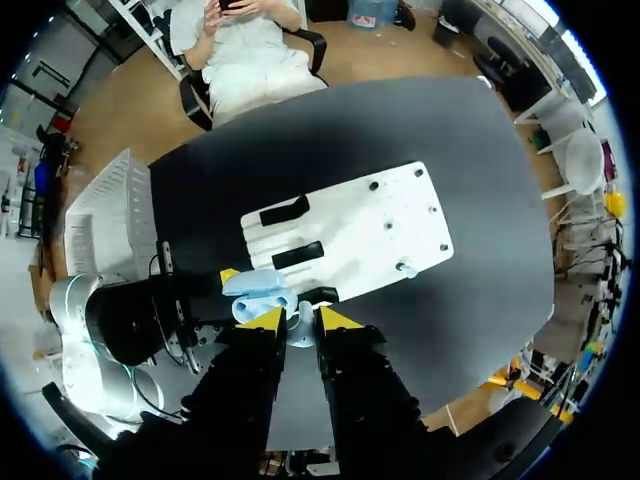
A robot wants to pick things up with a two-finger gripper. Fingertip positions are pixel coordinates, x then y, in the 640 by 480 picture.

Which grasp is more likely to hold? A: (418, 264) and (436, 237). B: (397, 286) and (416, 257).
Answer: B

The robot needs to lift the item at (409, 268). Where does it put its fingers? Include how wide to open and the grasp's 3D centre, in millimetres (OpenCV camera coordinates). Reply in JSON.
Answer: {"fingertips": [[398, 280], [411, 259]], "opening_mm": 35, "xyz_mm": [136, 52, 274]}

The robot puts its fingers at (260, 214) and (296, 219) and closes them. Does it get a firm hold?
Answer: No

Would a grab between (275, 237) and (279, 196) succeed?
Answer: Yes

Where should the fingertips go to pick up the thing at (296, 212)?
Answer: [[281, 199], [291, 228]]

